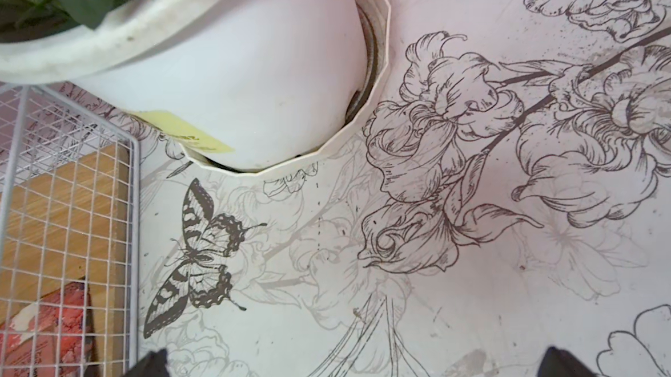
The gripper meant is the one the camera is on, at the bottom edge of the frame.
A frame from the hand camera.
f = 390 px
Operator: From what the wrist cam shows, up or down to be dead-on the plant pot seen at (232, 57)?
Robot: Nudge it up.
Operator: What is the depth value of the plant pot seen at (232, 57)?
Robot: Estimated at 14.6cm.
Operator: How far left or right should I steer the arm to line up with the plant pot seen at (232, 57)?
Robot: About 4.7cm left.
